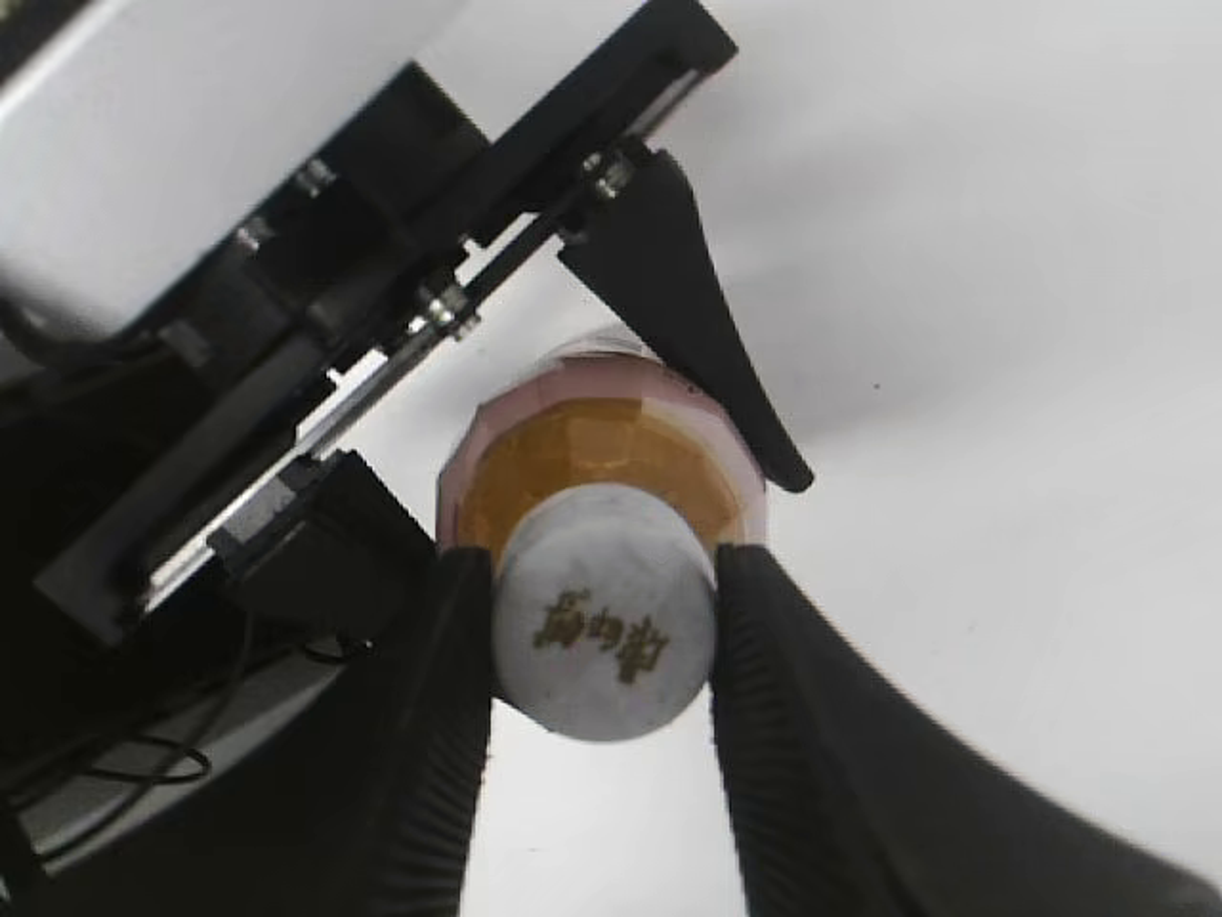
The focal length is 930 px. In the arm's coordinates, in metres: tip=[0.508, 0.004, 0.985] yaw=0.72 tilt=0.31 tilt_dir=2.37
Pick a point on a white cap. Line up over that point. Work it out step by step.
White cap: pixel (606, 612)
Where the gripper would land: (606, 619)
Gap right in the image ≈ 0.000 m
Gap up in the image ≈ 0.004 m
Image right, in the arm's axes = (cos(yaw), sin(yaw)) = (cos(0.72), sin(0.72)) = (0.752, 0.659)
Image up, in the arm's axes = (-sin(yaw), cos(yaw)) = (-0.659, 0.752)
Move = gap right × image right + gap up × image up = 0.000 × (0.752, 0.659) + 0.004 × (-0.659, 0.752) = (-0.003, 0.003) m
New position = tip + move = (0.508, 0.004) + (-0.003, 0.003) = (0.505, 0.007) m
Length of the move = √((-0.003)² + 0.003²) = 0.004 m
Lined up to begin with (within 0.02 m)? 0.004 < 0.02, so yes
